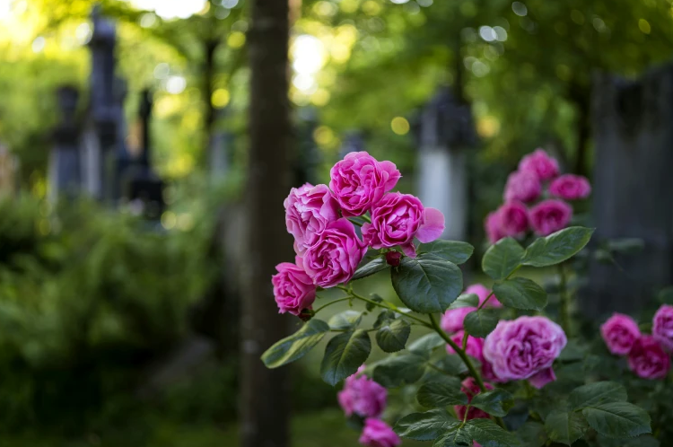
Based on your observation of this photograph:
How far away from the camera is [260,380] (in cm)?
356

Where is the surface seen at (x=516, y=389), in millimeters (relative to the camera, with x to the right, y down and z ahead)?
(408, 375, 1697)

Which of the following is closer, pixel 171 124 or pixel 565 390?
pixel 565 390

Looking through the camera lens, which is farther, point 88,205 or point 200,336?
point 88,205

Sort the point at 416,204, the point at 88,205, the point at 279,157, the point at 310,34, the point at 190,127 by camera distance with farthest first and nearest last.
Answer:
the point at 190,127
the point at 310,34
the point at 88,205
the point at 279,157
the point at 416,204

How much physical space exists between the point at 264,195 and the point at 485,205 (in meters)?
12.4

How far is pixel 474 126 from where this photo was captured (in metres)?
9.96

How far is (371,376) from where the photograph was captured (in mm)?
1609

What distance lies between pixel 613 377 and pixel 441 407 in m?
0.63

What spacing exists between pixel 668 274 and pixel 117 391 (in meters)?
4.05

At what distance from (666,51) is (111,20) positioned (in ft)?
25.7

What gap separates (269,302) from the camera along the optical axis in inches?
137

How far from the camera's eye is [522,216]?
7.19ft

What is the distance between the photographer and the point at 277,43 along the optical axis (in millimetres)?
3376

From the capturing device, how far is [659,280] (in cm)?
474

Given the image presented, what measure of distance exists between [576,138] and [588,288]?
5.95 metres

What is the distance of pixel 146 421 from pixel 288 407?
2.26 metres

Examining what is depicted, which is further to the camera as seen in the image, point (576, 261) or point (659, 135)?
point (659, 135)

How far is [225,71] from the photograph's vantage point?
1349cm

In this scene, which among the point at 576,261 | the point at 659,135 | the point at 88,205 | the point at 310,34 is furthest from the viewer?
the point at 310,34

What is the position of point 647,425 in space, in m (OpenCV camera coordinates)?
(0.51, 0.33, 1.24)

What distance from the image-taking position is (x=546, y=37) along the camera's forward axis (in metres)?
7.13

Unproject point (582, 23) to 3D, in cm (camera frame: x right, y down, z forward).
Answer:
(219, -178, 665)
